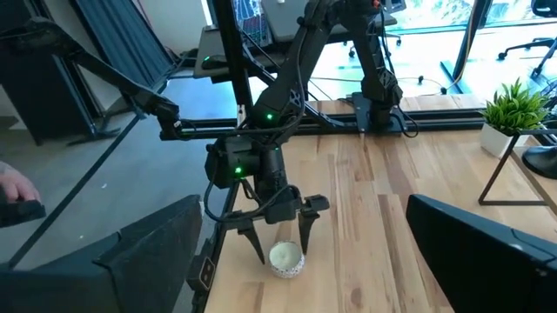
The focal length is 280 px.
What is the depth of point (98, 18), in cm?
236.9
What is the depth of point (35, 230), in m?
1.72
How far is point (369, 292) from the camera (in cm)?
46.4
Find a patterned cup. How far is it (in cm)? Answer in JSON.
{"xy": [287, 260], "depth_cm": 49.3}
